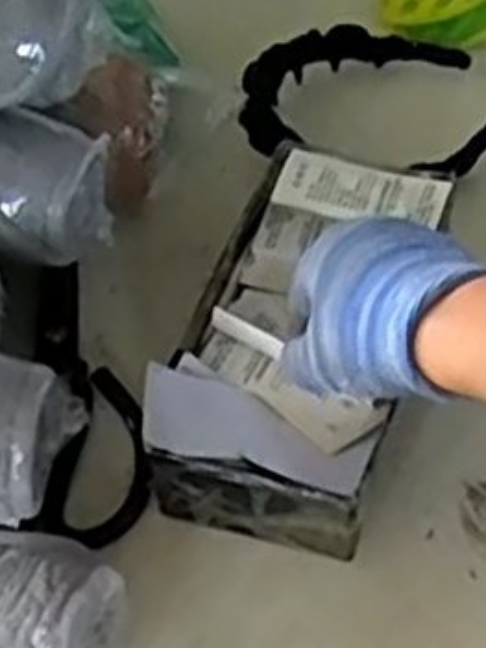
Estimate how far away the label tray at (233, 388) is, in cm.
60.8
